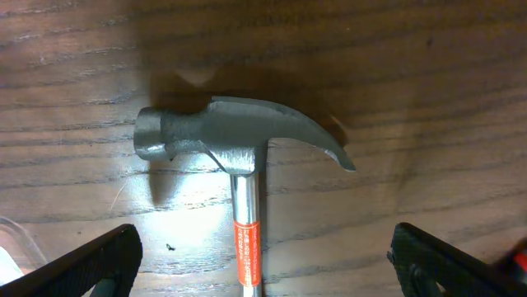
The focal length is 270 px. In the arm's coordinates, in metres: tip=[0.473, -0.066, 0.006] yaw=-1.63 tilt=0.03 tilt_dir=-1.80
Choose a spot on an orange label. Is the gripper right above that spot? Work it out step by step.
Orange label: pixel (245, 231)
Going straight down, the gripper lands at: (260, 236)
Offset right in the image ≈ -0.005 m
Offset up in the image ≈ 0.004 m
Image right, in the arm's axes = (cos(yaw), sin(yaw)) = (cos(-1.63), sin(-1.63)) = (-0.059, -0.998)
Image up, in the arm's axes = (-sin(yaw), cos(yaw)) = (0.998, -0.059)
Move = offset right * image right + offset up * image up = -0.005 * (-0.059, -0.998) + 0.004 * (0.998, -0.059) = (0.004, 0.005) m
Goal = tip + move = (0.473, -0.066) + (0.004, 0.005) = (0.477, -0.061) m
Length of the move = sqrt(0.004^2 + 0.005^2) = 0.006 m
Lined up (within 0.02 m)? 0.006 < 0.02, so yes
